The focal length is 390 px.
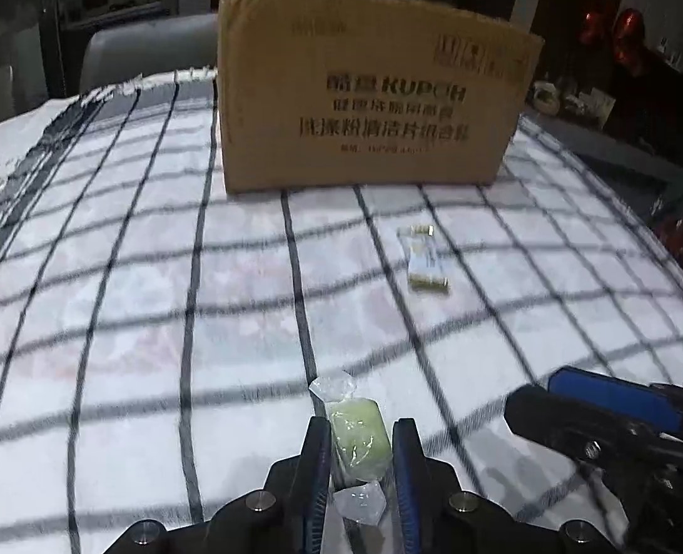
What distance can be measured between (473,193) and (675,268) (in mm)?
243

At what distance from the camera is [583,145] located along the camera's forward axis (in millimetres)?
2094

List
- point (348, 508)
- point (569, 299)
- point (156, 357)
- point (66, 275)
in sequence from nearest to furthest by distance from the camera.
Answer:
1. point (348, 508)
2. point (156, 357)
3. point (66, 275)
4. point (569, 299)

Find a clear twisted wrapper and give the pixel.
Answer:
(358,438)

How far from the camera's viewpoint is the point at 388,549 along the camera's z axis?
121mm

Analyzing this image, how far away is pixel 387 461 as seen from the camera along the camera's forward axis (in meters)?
0.110

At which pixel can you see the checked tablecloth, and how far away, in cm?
(116, 345), 17.7 cm

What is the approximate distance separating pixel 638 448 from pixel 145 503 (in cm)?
17.4

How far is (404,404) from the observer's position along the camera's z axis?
6.70 inches

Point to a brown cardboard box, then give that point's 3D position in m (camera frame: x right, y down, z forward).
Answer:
(366,95), at (0.015, -0.125, 0.241)

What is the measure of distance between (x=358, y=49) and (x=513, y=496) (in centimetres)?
26.4

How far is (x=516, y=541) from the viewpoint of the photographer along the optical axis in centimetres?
5.8

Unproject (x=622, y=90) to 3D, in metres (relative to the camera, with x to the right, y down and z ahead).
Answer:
(1.985, -1.467, 2.016)

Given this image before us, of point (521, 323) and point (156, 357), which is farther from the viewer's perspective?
point (521, 323)

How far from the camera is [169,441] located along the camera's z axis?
5.70 inches

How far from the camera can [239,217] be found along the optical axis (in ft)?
0.855

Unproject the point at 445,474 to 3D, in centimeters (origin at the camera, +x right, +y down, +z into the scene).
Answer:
(2.6, 5.0, 8.6)

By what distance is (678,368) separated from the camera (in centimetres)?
20.1

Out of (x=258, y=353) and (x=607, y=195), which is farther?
(x=607, y=195)

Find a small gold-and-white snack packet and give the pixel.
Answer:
(424, 265)

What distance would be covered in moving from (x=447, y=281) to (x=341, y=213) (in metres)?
0.092
